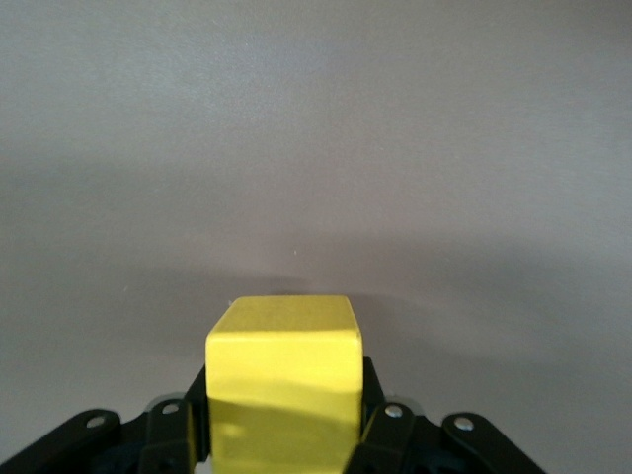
1. Find the depth of the spot at (x=53, y=321). Use cm.
Approx. 22.0 centimetres.
2. Tell me the distance from the viewpoint to the spot at (x=90, y=35). Use cm.
Approx. 19.0 centimetres.
3. Estimate how far from the lens the spot at (x=355, y=244) is. Use cm.
Approx. 20.1 centimetres.
4. how far is the spot at (x=289, y=264) from the spot at (x=369, y=277) in real life
Use cm.
Approx. 4.3 centimetres.
